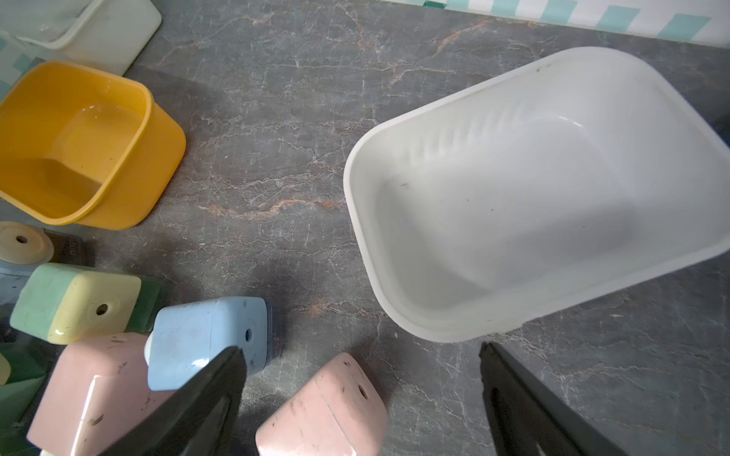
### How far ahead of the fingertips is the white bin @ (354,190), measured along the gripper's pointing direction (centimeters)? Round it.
13

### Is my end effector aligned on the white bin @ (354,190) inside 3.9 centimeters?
yes

